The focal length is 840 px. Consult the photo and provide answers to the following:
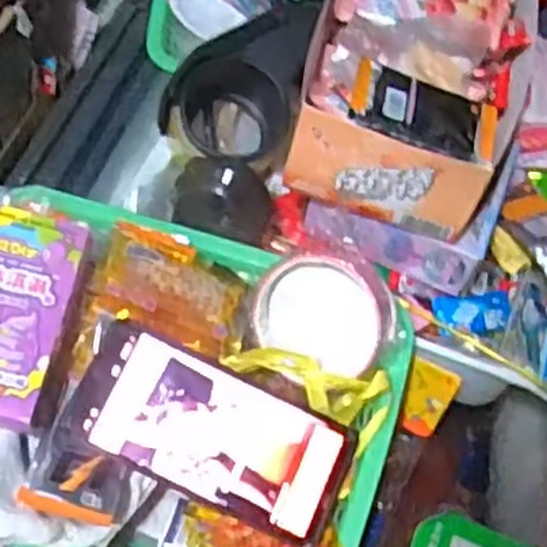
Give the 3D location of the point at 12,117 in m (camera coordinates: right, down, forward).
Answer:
(-0.236, -0.142, 0.754)

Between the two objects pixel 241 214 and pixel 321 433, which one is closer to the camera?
pixel 321 433

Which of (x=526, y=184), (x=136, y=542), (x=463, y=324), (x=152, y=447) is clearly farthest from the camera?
(x=526, y=184)

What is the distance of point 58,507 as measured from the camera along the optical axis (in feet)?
1.540

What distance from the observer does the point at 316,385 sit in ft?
1.719

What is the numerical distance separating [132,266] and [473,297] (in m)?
0.248

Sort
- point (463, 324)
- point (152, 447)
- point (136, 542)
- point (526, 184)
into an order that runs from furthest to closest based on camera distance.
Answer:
point (526, 184), point (463, 324), point (136, 542), point (152, 447)

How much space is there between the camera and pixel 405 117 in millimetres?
507

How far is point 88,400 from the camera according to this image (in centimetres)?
48.9

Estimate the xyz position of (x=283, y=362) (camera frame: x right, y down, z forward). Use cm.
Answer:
(0.6, 5.5, 52.8)

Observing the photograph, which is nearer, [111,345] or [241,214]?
[111,345]

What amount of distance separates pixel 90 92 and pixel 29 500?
1.540ft

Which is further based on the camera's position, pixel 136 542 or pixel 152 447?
pixel 136 542

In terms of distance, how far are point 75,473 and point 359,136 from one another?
10.19 inches

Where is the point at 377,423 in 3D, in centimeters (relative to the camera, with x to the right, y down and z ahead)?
(6.4, 9.2, 52.1)

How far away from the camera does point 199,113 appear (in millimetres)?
663

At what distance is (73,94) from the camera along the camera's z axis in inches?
32.23

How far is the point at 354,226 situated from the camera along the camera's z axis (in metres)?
0.583

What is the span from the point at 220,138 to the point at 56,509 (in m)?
0.327

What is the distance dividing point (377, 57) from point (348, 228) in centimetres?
11.9

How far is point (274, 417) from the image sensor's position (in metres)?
0.507

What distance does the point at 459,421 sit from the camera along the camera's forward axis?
1.041 metres

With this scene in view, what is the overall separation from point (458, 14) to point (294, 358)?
0.258m
